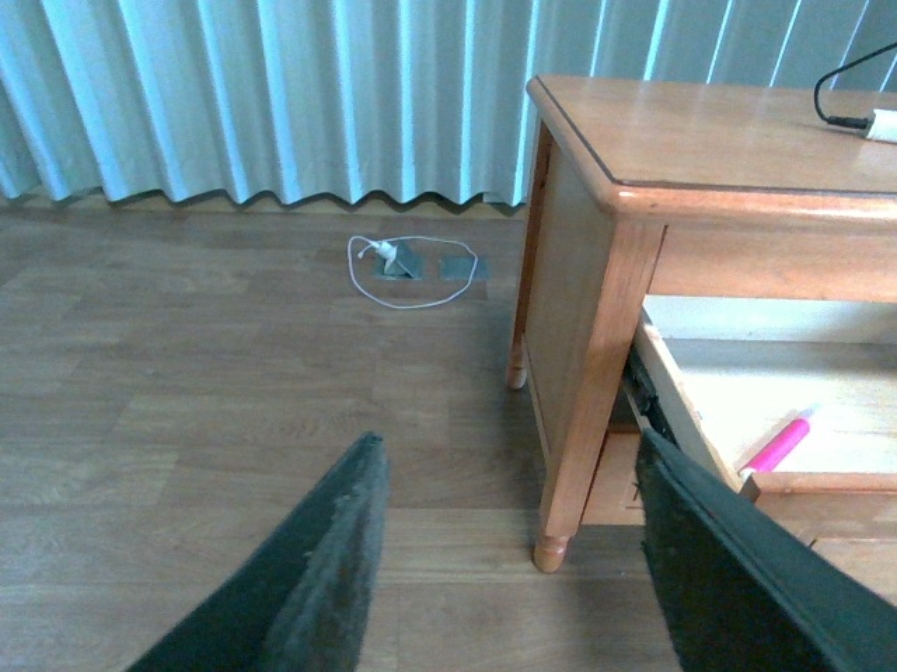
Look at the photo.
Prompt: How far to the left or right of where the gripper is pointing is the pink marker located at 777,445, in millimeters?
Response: 258mm right

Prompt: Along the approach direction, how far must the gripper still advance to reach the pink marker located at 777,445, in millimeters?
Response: 270mm

